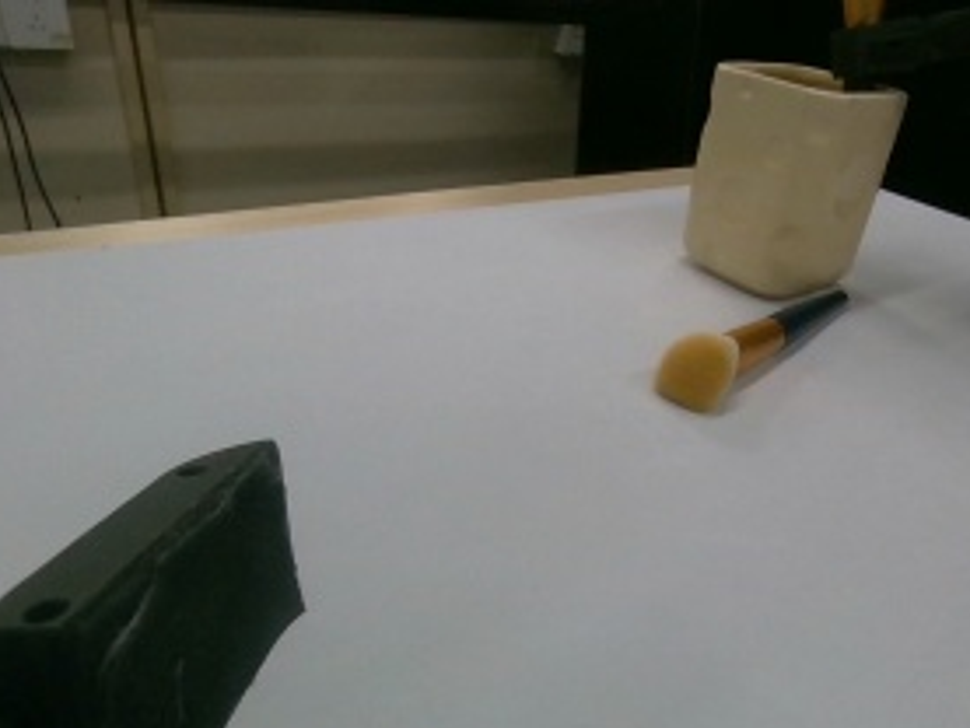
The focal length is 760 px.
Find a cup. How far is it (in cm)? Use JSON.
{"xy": [796, 134], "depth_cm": 37.0}
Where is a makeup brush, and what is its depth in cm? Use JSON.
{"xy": [709, 358], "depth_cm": 30.3}
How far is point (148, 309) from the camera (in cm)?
32.4
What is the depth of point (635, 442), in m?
0.283
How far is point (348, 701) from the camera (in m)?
0.177
